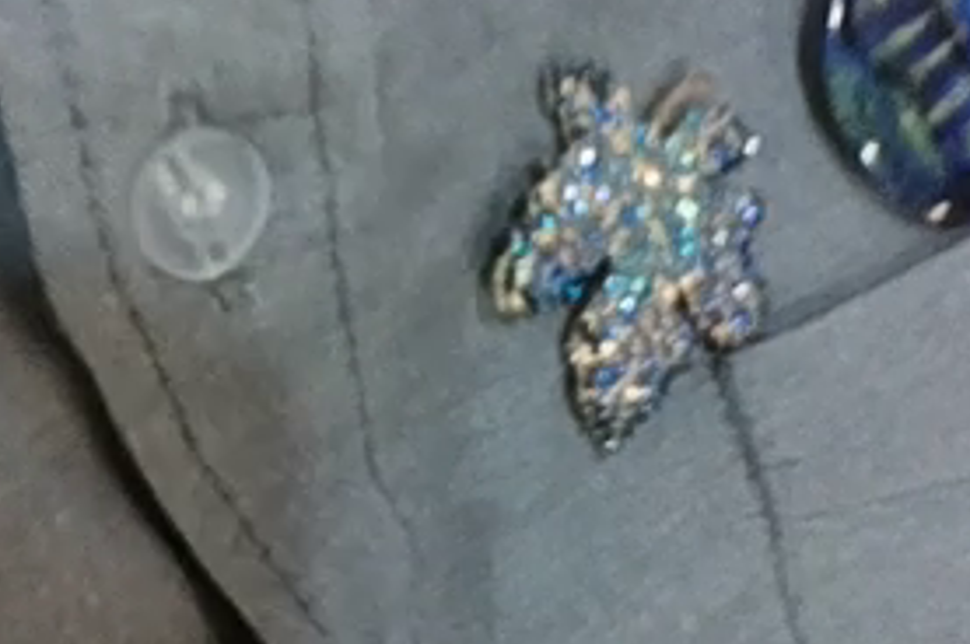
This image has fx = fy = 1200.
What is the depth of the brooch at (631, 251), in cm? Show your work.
Actual span ≈ 3.8 cm
Edge pixels: (612, 450), (644, 116)
Apparent span = √((644 − 612)² + (450 − 116)²) = 336 px
Distance from the camera = focal length × actual span / apparent span = 1200 × 3.8 / 336 = 13.6 cm
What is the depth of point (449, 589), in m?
0.122
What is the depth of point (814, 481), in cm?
13.4
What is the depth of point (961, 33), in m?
0.141
